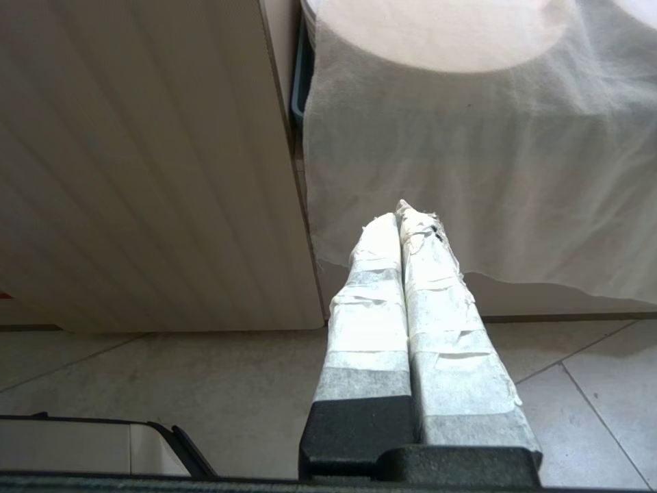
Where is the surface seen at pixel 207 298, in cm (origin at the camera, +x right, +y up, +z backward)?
(-16.1, -7.0, -60.1)

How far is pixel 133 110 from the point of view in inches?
13.09

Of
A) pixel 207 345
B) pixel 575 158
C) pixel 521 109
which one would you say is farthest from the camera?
pixel 207 345

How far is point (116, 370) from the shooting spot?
0.725 m

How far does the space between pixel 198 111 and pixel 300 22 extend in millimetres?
135

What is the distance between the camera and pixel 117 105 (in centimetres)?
32.9

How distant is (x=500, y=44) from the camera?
34.4cm

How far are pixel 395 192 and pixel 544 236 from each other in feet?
0.585

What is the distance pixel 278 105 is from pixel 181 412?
0.535 metres

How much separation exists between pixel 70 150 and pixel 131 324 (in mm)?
383

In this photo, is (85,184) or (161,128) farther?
(85,184)

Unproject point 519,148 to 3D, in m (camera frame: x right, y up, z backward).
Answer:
(0.162, 0.083, -0.362)

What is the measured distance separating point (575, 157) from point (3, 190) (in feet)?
1.683

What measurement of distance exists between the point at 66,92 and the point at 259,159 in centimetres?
14.1

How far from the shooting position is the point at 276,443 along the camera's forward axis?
25.25 inches

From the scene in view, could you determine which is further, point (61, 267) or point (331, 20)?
point (61, 267)

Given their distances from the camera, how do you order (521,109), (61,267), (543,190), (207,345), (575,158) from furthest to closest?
(207,345) > (61,267) > (543,190) > (575,158) > (521,109)

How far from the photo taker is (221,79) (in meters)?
0.305

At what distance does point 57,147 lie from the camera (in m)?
0.367

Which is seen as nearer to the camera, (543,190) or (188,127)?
(188,127)

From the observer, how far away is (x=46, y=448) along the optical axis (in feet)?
1.442

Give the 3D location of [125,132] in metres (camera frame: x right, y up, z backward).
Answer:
(-0.157, 0.088, -0.351)

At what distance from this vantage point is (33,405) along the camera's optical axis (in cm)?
70.6
